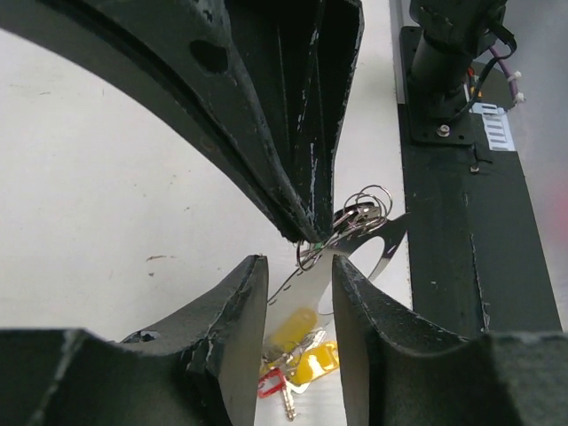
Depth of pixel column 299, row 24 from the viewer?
105 mm
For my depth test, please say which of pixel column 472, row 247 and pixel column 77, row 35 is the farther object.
Pixel column 472, row 247
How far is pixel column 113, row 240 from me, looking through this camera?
362 mm
